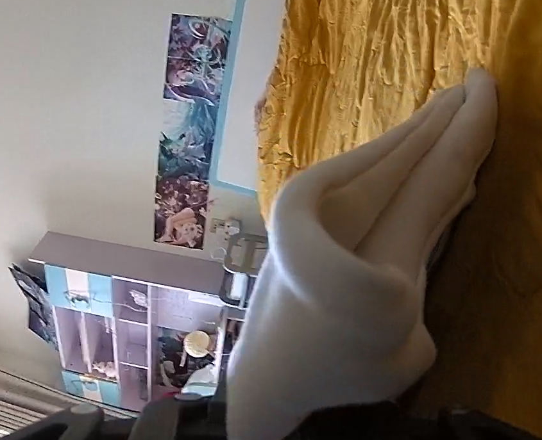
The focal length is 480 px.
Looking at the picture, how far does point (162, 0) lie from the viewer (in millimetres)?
1947

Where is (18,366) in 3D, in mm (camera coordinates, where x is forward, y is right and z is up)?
(3073, -1867, -1041)

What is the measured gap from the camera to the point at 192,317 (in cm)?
266.9

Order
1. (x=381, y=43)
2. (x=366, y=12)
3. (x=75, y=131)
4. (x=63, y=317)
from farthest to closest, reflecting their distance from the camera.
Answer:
(x=63, y=317)
(x=75, y=131)
(x=366, y=12)
(x=381, y=43)

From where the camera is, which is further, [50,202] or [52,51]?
[50,202]

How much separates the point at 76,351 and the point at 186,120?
64.52 inches

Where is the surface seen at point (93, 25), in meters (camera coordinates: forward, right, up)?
(2.011, -0.821, 0.924)

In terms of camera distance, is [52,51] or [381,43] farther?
[52,51]

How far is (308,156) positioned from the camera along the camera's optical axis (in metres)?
1.675

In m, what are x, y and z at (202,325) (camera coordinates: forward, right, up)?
(2.617, -0.383, -0.585)

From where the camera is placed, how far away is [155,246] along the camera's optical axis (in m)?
2.623

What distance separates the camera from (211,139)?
227.9cm

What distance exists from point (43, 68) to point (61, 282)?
1.144 m

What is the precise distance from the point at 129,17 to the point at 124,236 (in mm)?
1201

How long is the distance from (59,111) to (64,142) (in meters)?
0.171

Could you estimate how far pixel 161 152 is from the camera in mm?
2331

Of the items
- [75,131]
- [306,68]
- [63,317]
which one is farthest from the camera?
[63,317]

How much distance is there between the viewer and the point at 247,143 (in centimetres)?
222.0

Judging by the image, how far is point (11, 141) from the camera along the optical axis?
2.329 meters

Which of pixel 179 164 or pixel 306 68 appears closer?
pixel 306 68

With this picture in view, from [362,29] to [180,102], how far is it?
4.028 feet

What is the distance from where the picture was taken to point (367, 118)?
2.218 ft

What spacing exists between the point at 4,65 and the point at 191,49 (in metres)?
1.004
